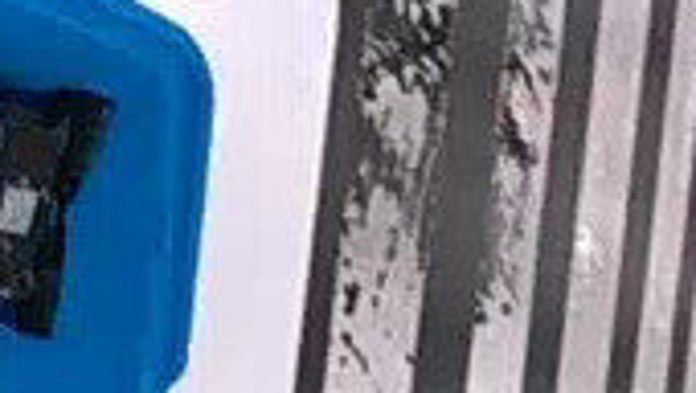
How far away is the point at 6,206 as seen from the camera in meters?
0.272

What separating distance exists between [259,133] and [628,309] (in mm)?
3529

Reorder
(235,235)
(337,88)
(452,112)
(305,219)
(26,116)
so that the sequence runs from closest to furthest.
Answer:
1. (26,116)
2. (235,235)
3. (305,219)
4. (337,88)
5. (452,112)

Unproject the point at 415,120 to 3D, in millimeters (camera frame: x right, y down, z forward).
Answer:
(150, -174, 2201)

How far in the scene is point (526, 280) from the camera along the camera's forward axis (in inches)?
111.35

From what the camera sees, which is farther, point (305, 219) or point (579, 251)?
point (579, 251)

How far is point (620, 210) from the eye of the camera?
11.830 ft

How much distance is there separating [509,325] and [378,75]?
1.040 metres

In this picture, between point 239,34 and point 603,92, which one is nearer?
point 239,34

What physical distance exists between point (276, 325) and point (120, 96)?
19.9 cm

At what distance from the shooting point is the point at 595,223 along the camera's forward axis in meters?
3.368

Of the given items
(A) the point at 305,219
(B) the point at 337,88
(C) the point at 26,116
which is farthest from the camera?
(B) the point at 337,88

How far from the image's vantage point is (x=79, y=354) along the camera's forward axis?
0.982 feet

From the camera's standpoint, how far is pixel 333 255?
190.3 centimetres

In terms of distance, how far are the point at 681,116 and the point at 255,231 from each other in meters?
4.135

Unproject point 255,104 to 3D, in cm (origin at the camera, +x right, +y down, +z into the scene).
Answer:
(-4.8, -4.6, 45.3)

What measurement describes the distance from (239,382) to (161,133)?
0.182 meters

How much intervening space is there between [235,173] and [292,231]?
59 millimetres

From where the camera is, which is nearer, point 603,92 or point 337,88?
point 337,88

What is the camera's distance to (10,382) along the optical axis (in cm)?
30.6

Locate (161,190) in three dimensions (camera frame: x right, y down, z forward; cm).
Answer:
(-6.4, -0.2, 30.1)

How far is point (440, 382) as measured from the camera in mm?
2367

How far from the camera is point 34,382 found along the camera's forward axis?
30.3 centimetres
